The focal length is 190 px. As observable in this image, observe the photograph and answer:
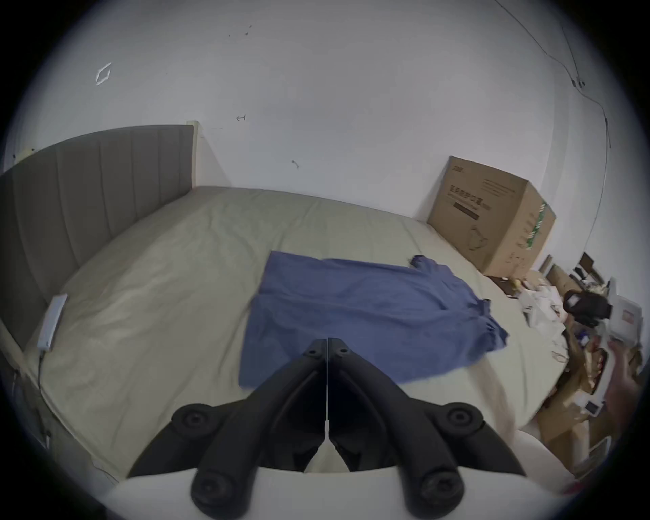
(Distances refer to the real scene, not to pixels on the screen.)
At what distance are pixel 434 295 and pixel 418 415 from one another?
19.41 inches

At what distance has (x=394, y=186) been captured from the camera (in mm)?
1049

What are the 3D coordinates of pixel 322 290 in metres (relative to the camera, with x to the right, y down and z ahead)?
(-0.007, 0.062, 0.395)

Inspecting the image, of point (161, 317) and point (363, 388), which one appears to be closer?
point (363, 388)

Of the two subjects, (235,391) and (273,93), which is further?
(273,93)

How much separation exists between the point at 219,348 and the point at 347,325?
0.22 metres

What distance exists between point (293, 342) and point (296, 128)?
975mm

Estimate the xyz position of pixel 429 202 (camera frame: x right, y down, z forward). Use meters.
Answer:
(0.687, -0.388, 1.120)

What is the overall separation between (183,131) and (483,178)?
1501mm

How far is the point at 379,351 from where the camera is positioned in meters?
0.29

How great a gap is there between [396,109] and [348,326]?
3.621ft

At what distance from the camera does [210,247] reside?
1.426 feet

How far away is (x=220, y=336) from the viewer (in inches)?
9.97

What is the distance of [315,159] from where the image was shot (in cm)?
93.1

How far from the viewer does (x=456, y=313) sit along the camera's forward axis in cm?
40.9

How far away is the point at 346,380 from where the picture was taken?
7.0 centimetres

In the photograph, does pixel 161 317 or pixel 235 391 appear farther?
pixel 161 317

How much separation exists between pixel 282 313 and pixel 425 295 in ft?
1.20

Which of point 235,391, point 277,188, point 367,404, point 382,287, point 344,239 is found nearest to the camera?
point 367,404

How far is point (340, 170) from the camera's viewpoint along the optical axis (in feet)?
3.21

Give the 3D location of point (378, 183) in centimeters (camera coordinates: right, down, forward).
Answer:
(30.7, -45.0, 103.2)

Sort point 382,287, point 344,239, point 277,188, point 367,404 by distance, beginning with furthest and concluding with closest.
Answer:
point 277,188 → point 344,239 → point 382,287 → point 367,404

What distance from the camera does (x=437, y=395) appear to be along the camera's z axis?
0.23m
